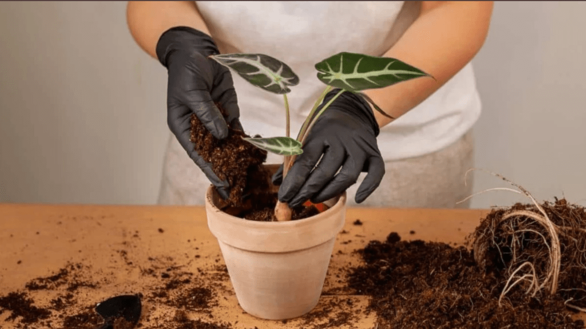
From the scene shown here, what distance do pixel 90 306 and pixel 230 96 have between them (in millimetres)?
436

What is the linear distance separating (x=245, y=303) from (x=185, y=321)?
3.9 inches

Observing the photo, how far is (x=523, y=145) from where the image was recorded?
2309 millimetres

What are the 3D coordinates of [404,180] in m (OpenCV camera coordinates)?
(0.28, 0.04, 1.55)

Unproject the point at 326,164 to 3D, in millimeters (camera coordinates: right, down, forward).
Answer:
(51, 0, 918)

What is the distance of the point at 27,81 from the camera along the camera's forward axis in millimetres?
2111

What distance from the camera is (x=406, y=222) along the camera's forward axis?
1.27 meters

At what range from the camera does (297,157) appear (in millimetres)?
922

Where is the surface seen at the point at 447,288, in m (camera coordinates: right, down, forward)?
(0.25, 0.20, 0.97)

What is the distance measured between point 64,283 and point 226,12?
2.45 ft

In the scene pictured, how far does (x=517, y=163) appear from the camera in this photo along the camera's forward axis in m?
2.33

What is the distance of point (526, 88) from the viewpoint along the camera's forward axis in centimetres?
223

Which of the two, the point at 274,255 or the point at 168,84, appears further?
the point at 168,84

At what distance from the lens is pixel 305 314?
3.27ft

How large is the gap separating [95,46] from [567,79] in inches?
66.7

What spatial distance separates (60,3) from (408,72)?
5.44 ft

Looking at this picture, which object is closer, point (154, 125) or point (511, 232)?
point (511, 232)

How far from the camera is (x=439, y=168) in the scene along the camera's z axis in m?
1.57

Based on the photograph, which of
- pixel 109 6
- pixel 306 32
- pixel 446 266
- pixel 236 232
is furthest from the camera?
pixel 109 6

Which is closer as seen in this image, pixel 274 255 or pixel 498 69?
pixel 274 255

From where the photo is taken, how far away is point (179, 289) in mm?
1064

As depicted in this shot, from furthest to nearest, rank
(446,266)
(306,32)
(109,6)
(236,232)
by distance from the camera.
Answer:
(109,6) > (306,32) > (446,266) > (236,232)

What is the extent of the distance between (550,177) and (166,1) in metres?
1.59
